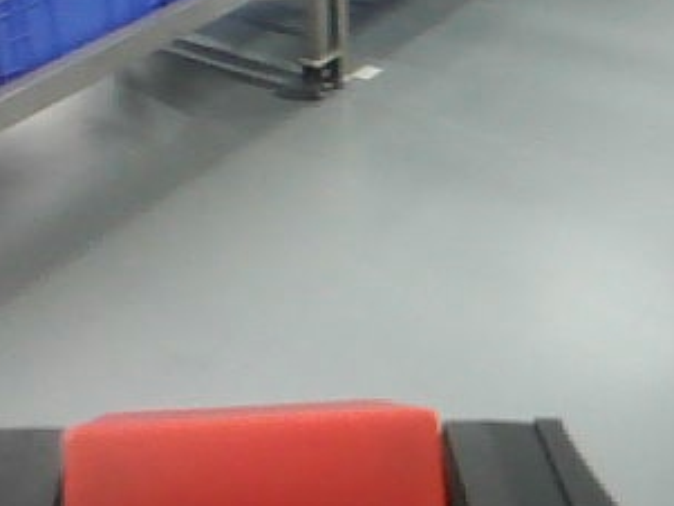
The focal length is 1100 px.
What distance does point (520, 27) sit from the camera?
284.1 cm

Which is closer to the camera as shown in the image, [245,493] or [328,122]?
[245,493]

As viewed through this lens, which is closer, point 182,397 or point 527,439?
point 527,439

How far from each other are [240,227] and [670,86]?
1079mm

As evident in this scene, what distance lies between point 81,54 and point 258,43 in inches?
37.77

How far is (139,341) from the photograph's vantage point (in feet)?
5.98

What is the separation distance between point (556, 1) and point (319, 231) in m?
1.25

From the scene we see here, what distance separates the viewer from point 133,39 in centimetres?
195.9

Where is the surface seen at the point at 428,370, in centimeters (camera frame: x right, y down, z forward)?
(14.3, 18.4, 175.2)

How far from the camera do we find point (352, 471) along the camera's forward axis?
3.89 inches

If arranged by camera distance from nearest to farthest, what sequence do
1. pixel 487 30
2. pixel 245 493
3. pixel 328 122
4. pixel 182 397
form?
pixel 245 493 < pixel 182 397 < pixel 328 122 < pixel 487 30

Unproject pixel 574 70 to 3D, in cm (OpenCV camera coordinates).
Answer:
(55.3, -42.9, 262.8)

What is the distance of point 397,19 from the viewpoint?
2.91 m

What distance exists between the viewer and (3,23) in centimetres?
175.3

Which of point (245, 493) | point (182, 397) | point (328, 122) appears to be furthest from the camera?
point (328, 122)

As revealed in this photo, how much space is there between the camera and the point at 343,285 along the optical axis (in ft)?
6.39

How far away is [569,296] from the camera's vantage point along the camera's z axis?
1.90 meters

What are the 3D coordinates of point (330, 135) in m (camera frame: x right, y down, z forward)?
(-0.015, -0.257, 2.402)

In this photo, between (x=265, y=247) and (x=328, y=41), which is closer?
(x=265, y=247)

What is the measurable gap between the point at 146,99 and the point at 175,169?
35.6 cm

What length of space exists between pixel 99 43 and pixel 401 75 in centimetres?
91.5

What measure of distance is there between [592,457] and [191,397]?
596mm

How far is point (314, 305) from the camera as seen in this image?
1.90m
